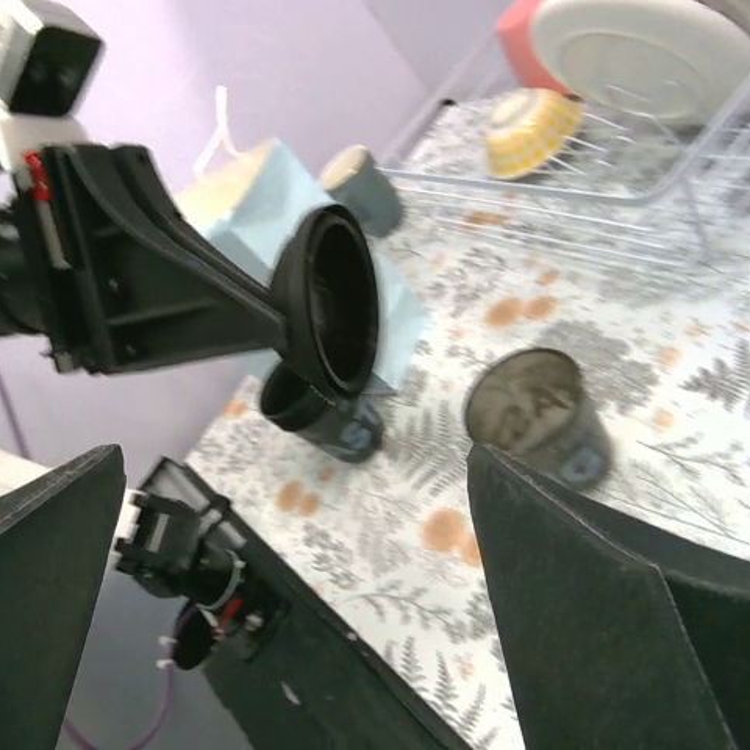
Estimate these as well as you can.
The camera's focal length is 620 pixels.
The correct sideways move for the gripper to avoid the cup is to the left.
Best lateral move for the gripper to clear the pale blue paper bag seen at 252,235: right.
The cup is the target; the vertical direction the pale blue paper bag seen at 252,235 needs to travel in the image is down.
